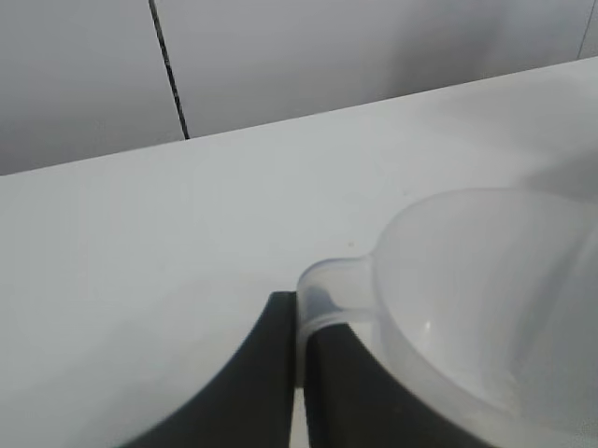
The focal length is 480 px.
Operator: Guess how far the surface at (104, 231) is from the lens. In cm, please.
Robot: 27.6
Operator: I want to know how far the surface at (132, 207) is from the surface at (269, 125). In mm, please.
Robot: 123
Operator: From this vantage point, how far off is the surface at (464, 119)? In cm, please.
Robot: 35.5
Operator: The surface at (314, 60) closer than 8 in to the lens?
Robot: No
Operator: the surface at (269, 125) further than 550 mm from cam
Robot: No
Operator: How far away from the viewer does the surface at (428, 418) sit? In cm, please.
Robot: 6.5
